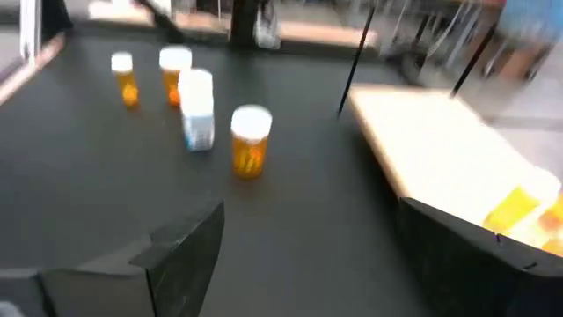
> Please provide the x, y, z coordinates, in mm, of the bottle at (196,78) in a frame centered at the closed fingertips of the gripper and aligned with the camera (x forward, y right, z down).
(232, -115, -116)
